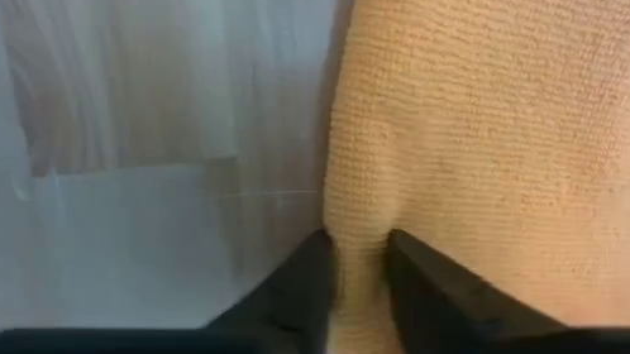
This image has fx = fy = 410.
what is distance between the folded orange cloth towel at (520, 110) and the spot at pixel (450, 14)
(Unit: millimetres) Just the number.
31
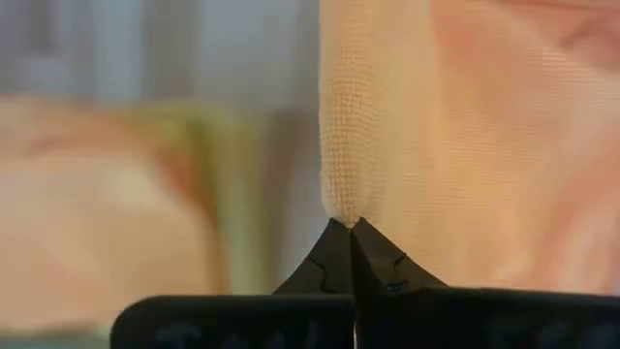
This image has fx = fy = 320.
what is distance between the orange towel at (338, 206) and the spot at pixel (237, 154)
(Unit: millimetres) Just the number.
112
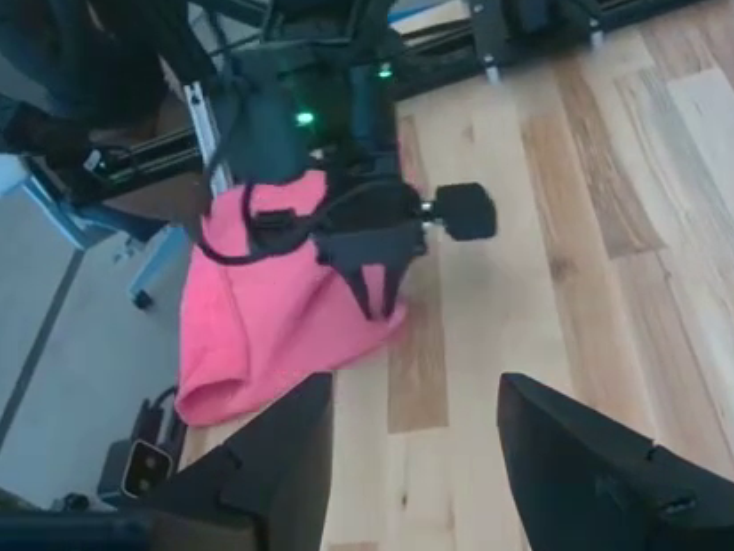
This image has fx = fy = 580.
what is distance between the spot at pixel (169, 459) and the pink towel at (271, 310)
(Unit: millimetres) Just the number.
154
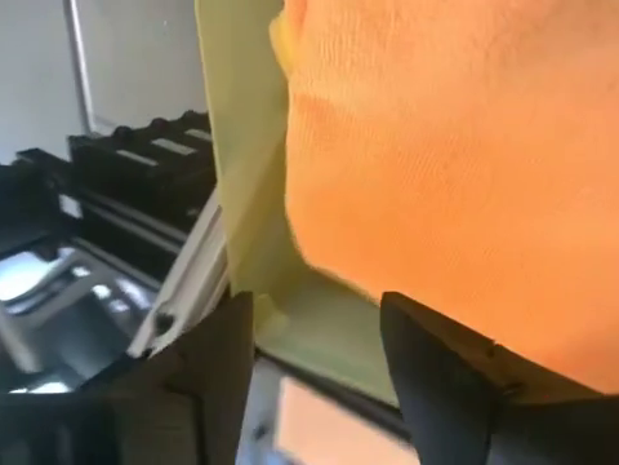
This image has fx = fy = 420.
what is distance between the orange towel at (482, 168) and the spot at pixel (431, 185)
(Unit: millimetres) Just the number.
21
